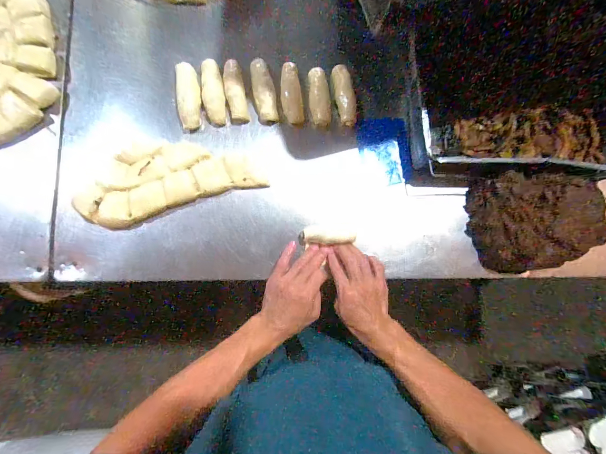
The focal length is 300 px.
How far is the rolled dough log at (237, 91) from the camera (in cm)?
48.0
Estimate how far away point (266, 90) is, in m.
0.48
